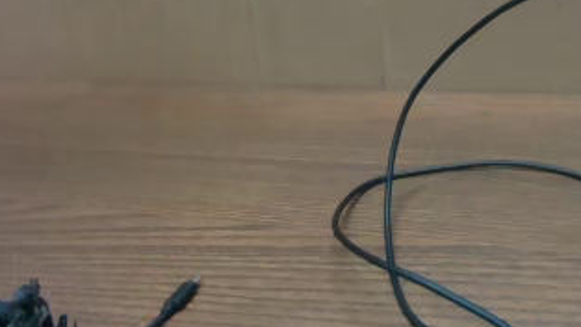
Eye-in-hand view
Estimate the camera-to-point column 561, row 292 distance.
approximately 0.348 m

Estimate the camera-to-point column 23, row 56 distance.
approximately 0.819 m

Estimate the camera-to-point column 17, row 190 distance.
approximately 0.563 m

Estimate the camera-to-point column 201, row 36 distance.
approximately 0.705 m

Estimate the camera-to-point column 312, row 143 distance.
approximately 0.560 m

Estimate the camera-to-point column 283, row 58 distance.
approximately 0.679 m

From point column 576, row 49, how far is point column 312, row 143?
approximately 0.274 m

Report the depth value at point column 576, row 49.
approximately 0.553 m

